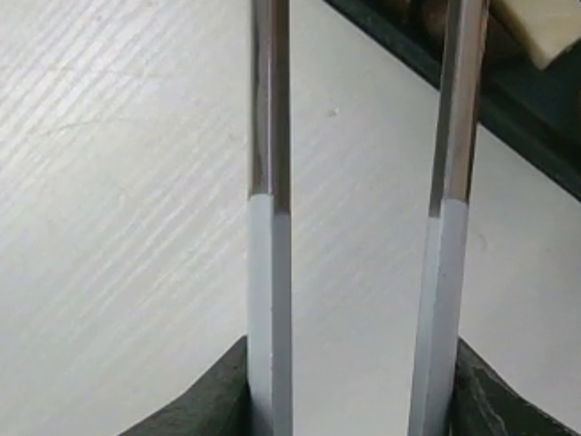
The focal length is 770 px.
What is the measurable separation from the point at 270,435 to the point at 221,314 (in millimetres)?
152

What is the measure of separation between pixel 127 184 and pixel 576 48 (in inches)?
6.02

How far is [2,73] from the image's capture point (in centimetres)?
26.5

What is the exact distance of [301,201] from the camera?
256 mm

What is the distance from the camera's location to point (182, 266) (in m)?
0.26

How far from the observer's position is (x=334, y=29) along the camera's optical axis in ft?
0.82

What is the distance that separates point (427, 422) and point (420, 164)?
0.482ft

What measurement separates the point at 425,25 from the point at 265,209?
138 millimetres

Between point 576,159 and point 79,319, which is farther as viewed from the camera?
point 79,319

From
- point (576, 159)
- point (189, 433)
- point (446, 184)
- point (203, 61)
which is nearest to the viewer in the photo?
point (189, 433)

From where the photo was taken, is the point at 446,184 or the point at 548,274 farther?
the point at 548,274

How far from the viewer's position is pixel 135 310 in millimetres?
265

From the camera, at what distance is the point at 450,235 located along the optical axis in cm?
11.4

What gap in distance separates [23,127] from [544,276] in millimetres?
180

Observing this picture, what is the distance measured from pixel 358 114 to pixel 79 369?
0.423ft

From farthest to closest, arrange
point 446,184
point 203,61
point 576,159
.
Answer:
1. point 203,61
2. point 576,159
3. point 446,184

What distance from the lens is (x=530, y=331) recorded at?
0.821 feet

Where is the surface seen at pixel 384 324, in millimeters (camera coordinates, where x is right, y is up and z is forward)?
(32, -36, 256)

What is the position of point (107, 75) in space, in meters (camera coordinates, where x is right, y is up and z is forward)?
(-0.059, 0.046, 0.261)

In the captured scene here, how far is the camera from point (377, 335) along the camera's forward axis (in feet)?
0.84

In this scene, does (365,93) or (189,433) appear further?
(365,93)

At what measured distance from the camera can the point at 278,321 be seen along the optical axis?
112mm

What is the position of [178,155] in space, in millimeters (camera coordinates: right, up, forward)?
(-36, 20, 260)
